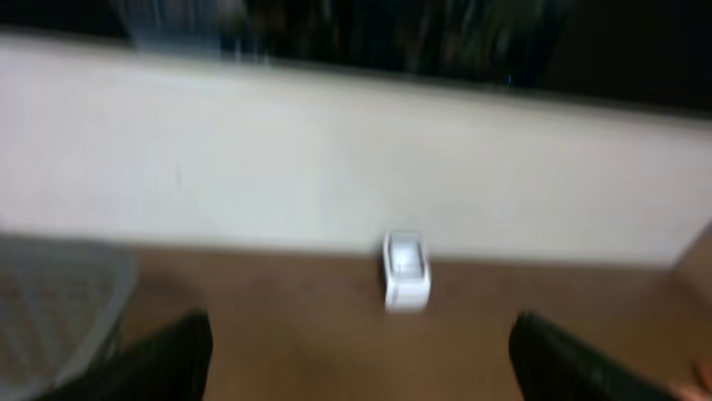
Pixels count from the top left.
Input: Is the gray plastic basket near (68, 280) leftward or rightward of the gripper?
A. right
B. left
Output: B
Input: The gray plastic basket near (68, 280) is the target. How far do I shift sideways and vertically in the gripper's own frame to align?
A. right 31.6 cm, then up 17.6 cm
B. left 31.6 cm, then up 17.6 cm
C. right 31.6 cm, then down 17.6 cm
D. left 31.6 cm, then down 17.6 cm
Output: D
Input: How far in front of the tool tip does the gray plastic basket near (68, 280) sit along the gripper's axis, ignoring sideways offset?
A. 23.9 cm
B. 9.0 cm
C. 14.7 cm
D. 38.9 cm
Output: A
